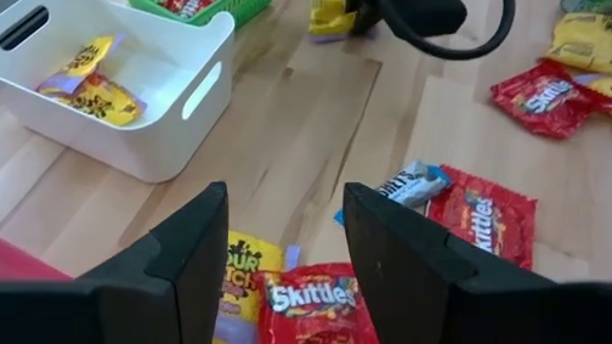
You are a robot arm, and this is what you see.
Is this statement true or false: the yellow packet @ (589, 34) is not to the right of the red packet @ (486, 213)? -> false
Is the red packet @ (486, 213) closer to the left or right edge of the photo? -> right
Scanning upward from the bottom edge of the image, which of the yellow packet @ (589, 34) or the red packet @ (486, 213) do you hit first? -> the red packet
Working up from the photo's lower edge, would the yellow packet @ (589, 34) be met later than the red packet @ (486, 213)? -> yes
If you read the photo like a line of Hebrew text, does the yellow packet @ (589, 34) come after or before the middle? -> before
